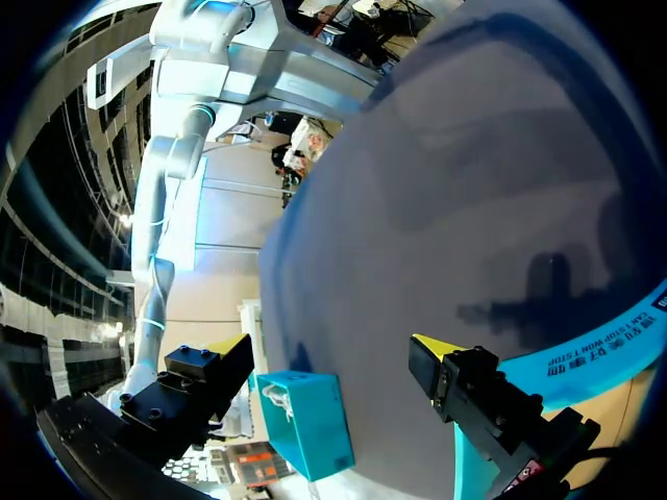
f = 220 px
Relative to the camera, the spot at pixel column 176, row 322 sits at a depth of 1782 millimetres.
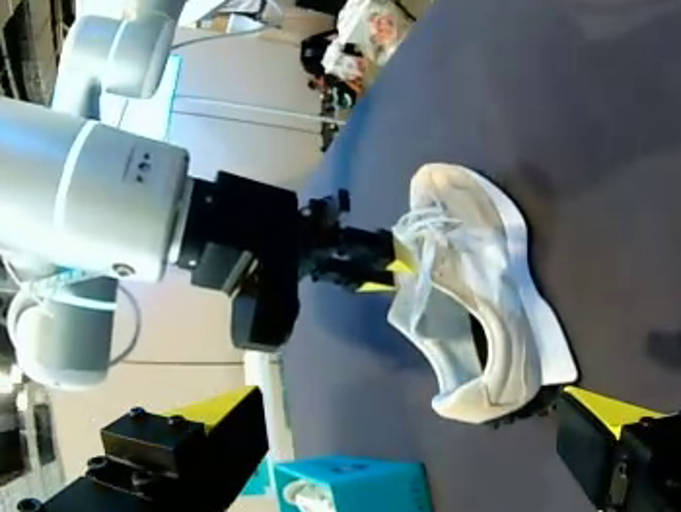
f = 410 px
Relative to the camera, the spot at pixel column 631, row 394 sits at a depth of 252 millimetres.
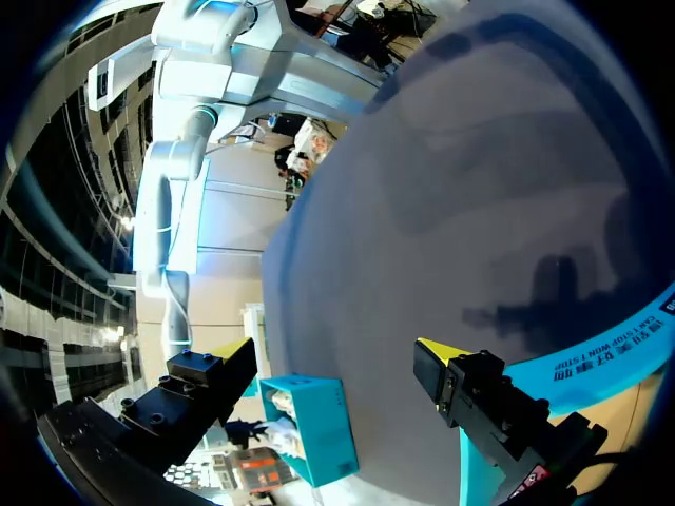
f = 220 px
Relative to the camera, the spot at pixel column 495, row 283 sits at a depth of 239 millimetres.
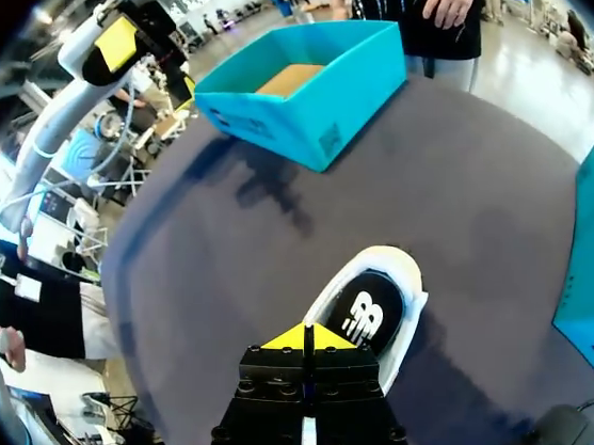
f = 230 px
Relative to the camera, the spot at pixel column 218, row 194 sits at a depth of 420 millimetres.
